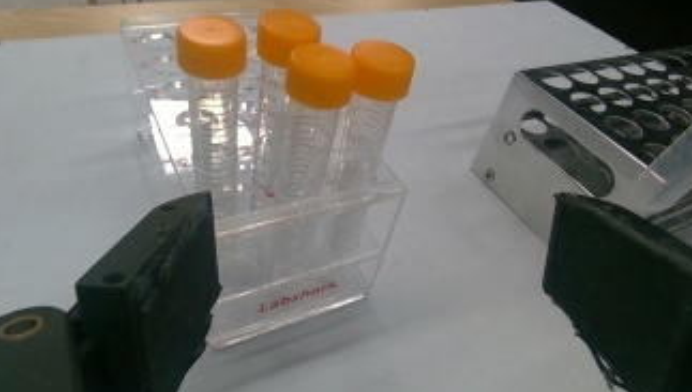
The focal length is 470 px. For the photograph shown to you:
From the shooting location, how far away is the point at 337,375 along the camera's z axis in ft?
0.63

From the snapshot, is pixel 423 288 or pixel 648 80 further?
pixel 648 80

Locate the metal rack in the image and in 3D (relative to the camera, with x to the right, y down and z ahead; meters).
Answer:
(607, 95), at (0.145, -0.056, 0.263)

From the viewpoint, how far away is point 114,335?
0.209ft

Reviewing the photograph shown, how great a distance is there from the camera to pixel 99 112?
11.54 inches

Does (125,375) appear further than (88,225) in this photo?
No

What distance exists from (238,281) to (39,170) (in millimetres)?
152

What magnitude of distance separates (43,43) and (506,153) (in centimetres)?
34.0

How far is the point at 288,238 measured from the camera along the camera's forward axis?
0.17 m

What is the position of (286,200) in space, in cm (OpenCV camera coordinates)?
(-2.1, 0.2, 16.5)

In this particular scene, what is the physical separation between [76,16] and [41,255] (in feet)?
0.98

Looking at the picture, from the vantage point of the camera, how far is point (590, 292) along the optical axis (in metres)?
0.09

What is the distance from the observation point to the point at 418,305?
22.6cm

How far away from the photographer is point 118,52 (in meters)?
0.35

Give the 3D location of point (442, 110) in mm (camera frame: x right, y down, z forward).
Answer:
(74, -66, 364)

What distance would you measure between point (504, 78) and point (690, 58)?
13.4cm

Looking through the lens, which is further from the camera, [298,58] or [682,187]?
[682,187]

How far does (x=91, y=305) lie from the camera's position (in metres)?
0.06
